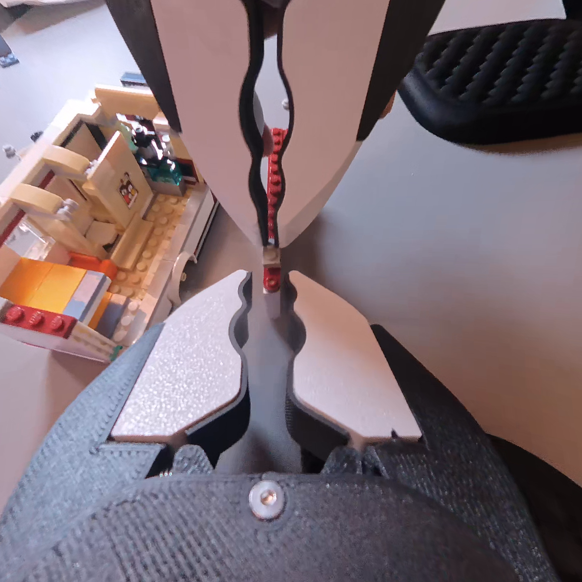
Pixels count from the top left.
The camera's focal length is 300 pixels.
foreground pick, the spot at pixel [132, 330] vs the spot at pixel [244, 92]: The spot at pixel [244, 92]
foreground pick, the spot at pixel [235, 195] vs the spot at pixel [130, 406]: The spot at pixel [130, 406]
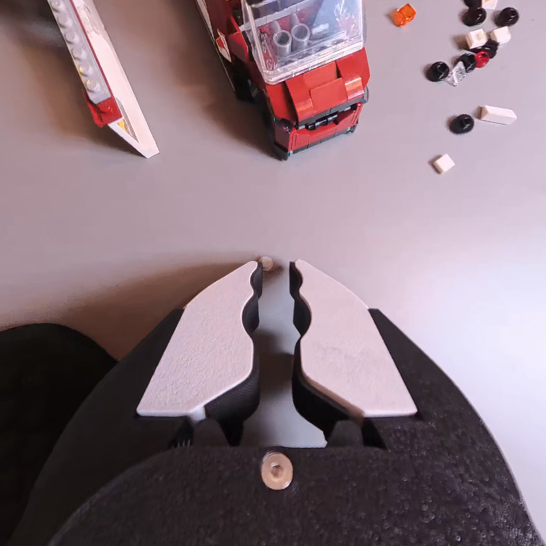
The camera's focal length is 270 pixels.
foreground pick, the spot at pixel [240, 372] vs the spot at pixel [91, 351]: The spot at pixel [240, 372]
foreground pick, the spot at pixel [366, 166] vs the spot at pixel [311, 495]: The spot at pixel [311, 495]
